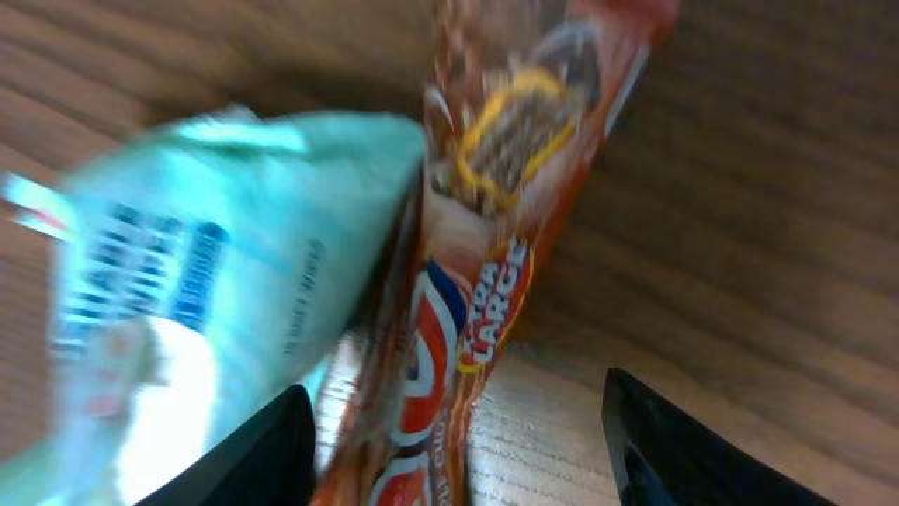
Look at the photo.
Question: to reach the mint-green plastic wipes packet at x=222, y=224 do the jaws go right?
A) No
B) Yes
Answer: A

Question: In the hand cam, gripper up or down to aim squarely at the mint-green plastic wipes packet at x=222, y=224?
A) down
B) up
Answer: B

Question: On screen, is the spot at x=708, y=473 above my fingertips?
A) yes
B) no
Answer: B

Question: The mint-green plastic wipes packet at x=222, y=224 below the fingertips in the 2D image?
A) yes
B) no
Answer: B

